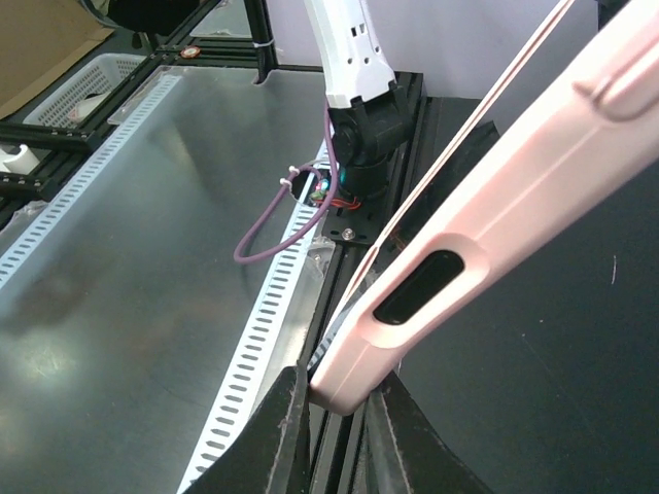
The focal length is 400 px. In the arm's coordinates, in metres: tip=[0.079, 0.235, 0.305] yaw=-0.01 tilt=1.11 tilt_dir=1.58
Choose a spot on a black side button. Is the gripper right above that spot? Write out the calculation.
Black side button: at (440, 268)
Spot straight below the gripper: (337, 388)
Error right in the picture ≈ 0.019 m
Error up in the picture ≈ 0.005 m
Picture right, in the arm's axes = (cos(yaw), sin(yaw)) = (cos(-0.01), sin(-0.01)) = (1.000, -0.010)
Picture up, in the arm's axes = (-sin(yaw), cos(yaw)) = (0.010, 1.000)
Move = error right × picture right + error up × picture up = 0.019 × (1.000, -0.010) + 0.005 × (0.010, 1.000) = (0.019, 0.005) m
Goal = tip + move = (0.079, 0.235) + (0.019, 0.005) = (0.098, 0.240) m
Distance to move = √(0.019² + 0.005²) = 0.01965 m
Lined up (within 0.02 m)? 0.01965 < 0.02, so yes
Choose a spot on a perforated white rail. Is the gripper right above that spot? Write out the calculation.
Perforated white rail: at (232, 407)
Spot straight below the gripper: (337, 388)
Error right in the picture ≈ -0.117 m
Error up in the picture ≈ 0.087 m (as if seen from straight overhead; perspective puts the point's pixel below the landing spot)
Picture right, in the arm's axes = (cos(yaw), sin(yaw)) = (cos(-0.01), sin(-0.01)) = (1.000, -0.010)
Picture up, in the arm's axes = (-sin(yaw), cos(yaw)) = (0.010, 1.000)
Move = error right × picture right + error up × picture up = -0.117 × (1.000, -0.010) + 0.087 × (0.010, 1.000) = (-0.116, 0.088) m
Goal = tip + move = (0.079, 0.235) + (-0.116, 0.088) = (-0.037, 0.323) m
Distance to move = √((-0.116)² + 0.088²) = 0.146 m
Lined up (within 0.02 m)? 0.146 ≥ 0.02, so no
